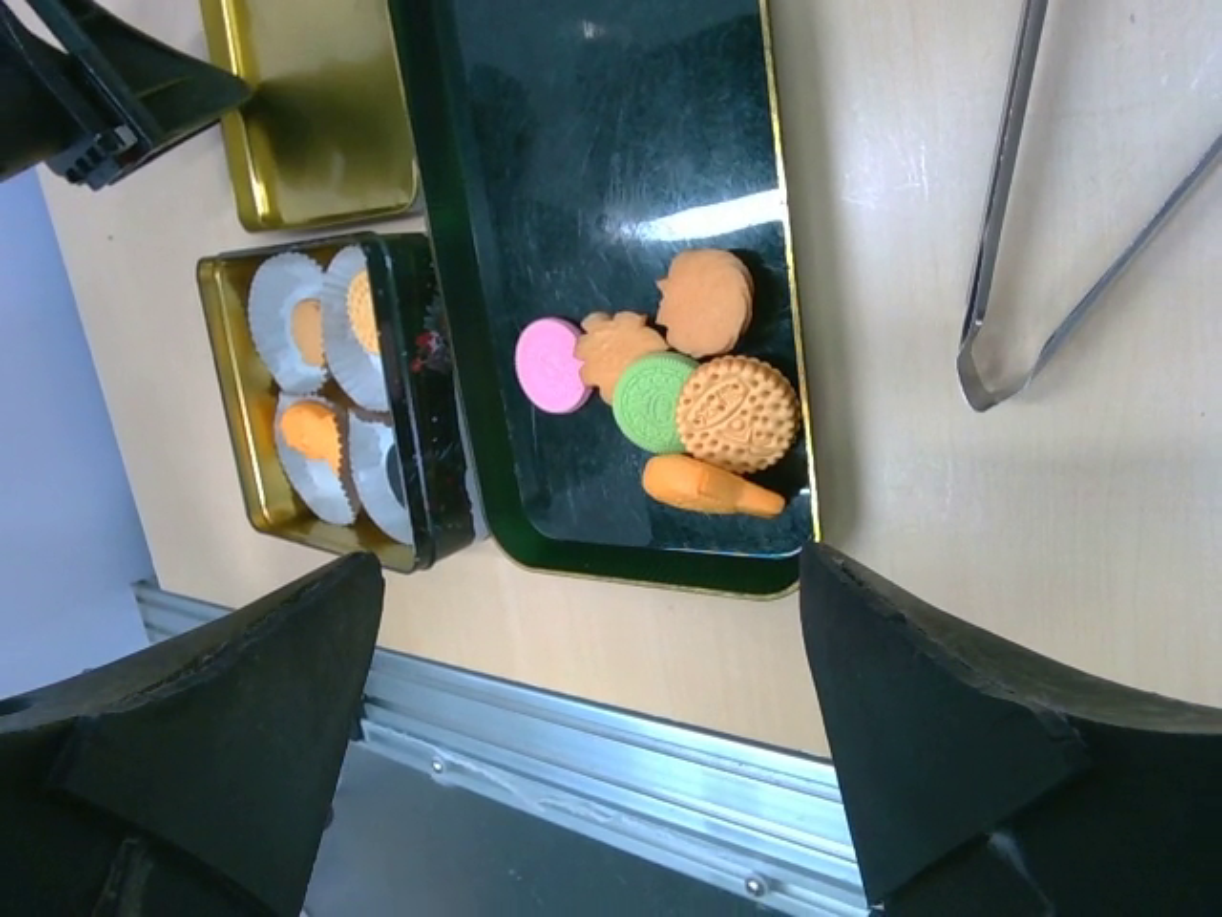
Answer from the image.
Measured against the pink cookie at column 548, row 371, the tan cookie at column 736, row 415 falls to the right in the image.
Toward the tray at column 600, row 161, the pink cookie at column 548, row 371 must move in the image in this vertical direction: up.
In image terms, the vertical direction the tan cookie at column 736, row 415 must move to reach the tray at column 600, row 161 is up.
